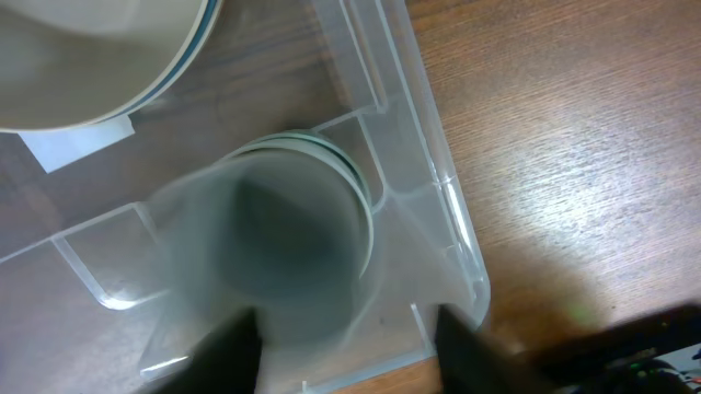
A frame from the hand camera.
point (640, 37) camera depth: 245 mm
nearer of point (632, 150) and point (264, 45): point (264, 45)
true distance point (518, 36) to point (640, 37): 88 mm
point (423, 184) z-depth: 269 mm
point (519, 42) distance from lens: 240 mm
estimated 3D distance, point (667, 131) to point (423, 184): 192 mm
